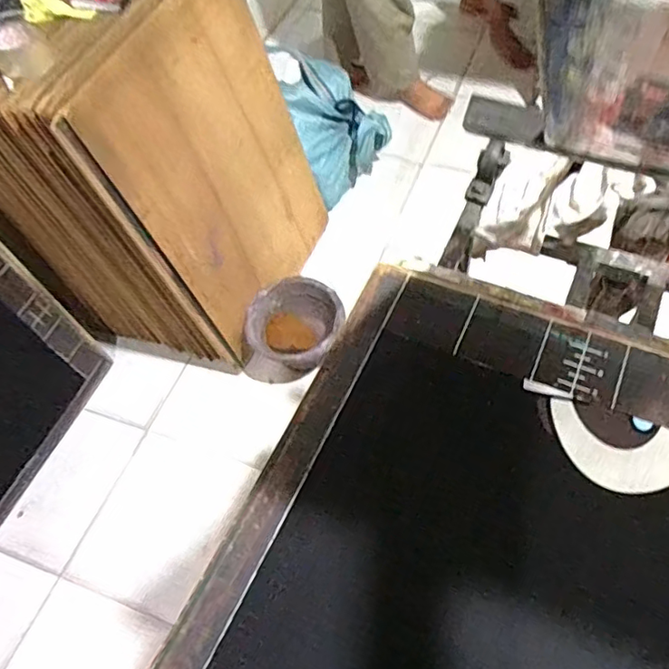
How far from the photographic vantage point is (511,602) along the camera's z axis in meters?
0.547

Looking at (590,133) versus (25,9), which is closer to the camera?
(590,133)

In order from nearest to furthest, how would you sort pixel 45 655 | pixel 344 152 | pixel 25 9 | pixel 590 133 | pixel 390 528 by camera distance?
pixel 590 133 < pixel 390 528 < pixel 25 9 < pixel 45 655 < pixel 344 152

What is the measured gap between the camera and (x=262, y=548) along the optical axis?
1.980ft

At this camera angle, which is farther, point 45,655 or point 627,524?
point 45,655

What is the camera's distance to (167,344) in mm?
1715

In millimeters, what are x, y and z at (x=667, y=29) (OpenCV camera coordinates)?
(189, -172, 319)

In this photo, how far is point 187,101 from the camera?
1303mm

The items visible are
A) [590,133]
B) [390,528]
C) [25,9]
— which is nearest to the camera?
[590,133]

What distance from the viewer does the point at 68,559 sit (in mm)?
1439

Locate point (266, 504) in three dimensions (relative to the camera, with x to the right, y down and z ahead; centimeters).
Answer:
(-7.4, 19.0, 62.9)

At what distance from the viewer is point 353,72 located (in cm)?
225.3

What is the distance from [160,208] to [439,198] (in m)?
1.040

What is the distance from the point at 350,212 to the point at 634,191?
119.7 cm

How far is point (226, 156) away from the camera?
1429 mm

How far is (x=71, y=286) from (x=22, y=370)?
25.4cm

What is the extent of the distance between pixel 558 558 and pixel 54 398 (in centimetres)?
141.9

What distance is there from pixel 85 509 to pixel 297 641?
111.6cm

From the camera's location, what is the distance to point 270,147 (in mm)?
1577

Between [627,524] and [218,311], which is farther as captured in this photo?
[218,311]

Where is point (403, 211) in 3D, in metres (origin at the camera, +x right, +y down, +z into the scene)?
(0.241, -0.410, 1.936)

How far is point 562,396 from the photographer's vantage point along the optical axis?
666 millimetres

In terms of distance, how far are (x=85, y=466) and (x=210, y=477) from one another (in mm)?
331
